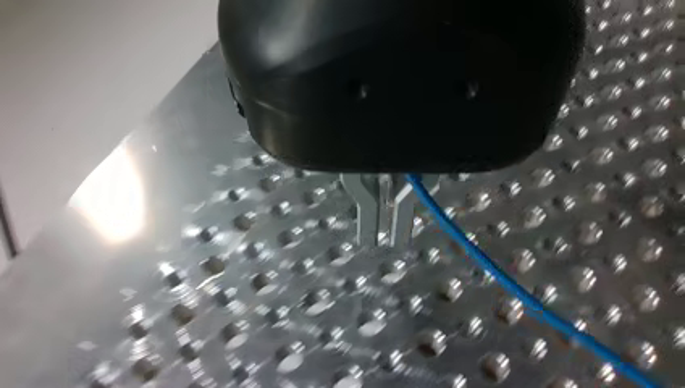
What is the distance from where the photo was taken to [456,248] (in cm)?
17.8

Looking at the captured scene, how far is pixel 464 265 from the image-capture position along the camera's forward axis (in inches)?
6.82

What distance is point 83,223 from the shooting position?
0.192 meters

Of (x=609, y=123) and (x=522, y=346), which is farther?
(x=609, y=123)

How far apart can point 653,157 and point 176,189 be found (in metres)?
0.193

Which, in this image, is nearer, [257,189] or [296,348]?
[296,348]

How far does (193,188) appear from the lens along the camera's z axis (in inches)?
7.86

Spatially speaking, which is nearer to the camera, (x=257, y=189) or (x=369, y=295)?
(x=369, y=295)

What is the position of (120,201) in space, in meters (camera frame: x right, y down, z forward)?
(-0.091, -0.003, 0.197)

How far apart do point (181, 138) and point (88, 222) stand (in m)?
0.052

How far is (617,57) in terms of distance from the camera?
23.6 cm

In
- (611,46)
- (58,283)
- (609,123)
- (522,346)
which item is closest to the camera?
(522,346)

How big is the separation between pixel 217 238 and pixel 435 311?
0.276 feet

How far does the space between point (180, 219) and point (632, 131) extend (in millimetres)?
189

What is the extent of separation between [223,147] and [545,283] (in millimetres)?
139

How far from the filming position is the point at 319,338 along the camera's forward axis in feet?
0.523

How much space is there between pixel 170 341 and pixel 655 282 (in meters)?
0.163

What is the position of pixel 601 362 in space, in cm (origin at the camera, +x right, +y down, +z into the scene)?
(7.8, 4.7, 15.1)

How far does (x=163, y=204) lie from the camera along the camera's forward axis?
19.5 cm

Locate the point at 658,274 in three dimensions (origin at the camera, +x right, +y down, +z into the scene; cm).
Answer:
(10.6, 2.2, 16.8)

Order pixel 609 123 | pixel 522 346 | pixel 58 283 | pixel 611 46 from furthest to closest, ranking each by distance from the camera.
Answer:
pixel 611 46 → pixel 609 123 → pixel 58 283 → pixel 522 346

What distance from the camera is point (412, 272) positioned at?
173 mm

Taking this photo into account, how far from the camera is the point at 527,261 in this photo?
173mm
